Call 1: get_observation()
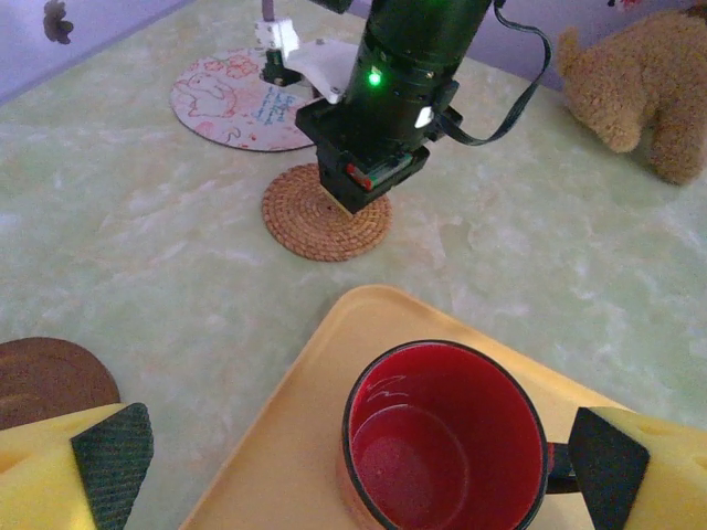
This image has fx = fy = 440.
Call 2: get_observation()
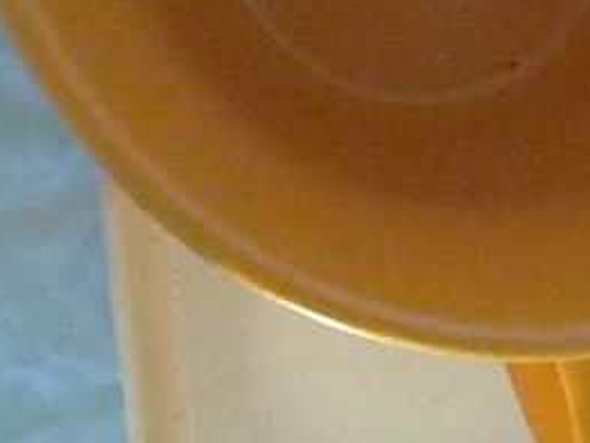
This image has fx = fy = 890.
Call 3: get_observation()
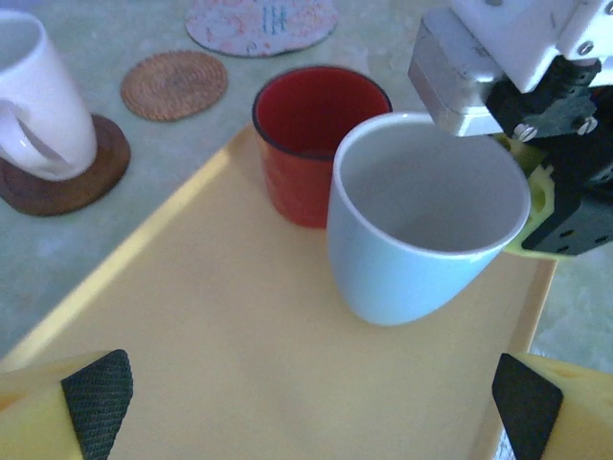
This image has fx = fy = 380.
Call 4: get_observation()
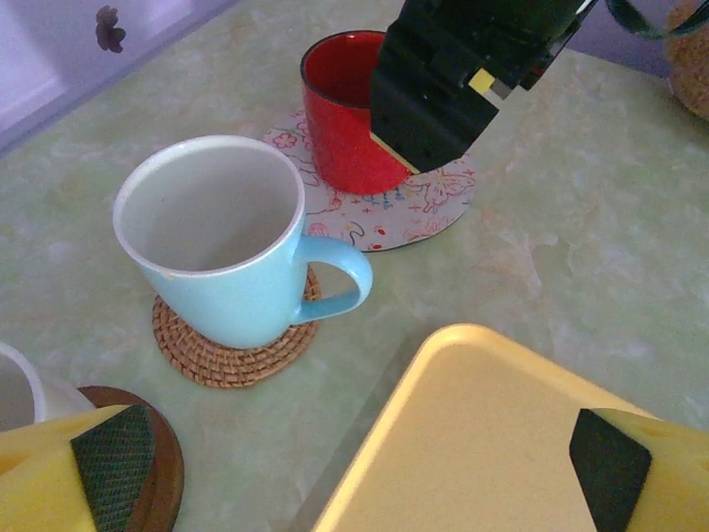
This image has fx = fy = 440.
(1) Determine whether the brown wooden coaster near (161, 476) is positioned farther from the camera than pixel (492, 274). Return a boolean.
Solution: False
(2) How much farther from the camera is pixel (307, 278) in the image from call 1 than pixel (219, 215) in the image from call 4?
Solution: 9 cm.
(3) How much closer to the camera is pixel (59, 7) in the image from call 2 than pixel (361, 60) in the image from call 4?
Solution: 26 cm.
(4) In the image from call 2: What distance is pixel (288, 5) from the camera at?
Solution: 15 cm.
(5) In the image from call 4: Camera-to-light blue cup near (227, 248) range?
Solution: 25 cm.
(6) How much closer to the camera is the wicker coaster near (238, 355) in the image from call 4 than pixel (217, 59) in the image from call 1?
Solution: 21 cm.
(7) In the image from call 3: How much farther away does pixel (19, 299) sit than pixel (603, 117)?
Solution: 13 cm.
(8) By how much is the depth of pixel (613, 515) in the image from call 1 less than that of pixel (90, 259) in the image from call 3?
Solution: 20 cm.
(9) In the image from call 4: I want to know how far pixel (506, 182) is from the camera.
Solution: 35 cm.
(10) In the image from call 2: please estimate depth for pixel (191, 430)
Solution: 17 cm.
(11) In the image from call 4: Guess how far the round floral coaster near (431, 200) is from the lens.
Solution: 34 cm.
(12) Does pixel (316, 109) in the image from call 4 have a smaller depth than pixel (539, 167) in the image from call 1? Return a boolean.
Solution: True
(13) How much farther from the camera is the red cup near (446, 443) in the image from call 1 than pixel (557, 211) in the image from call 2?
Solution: 17 cm.
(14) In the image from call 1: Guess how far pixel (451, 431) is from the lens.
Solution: 26 cm.
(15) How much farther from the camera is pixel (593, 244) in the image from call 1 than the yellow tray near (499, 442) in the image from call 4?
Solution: 14 cm.
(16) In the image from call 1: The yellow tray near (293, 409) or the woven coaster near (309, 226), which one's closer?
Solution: The yellow tray.
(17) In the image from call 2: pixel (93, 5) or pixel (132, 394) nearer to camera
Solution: Pixel (93, 5).
